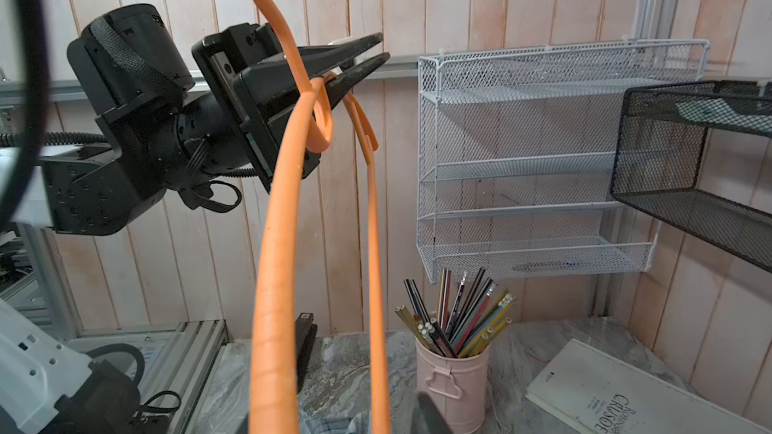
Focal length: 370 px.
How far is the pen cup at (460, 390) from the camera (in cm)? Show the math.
Real span ≈ 8.8 cm
Edges: (416, 387), (485, 392)
Span in pixels = √((485 - 416)² + (392 - 387)²) = 69 px
Depth = focal length × real span / span in pixels = 370 × 8.8 / 69 = 47.2 cm
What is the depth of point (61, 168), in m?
0.262
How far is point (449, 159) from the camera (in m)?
0.563
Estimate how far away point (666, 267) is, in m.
0.585
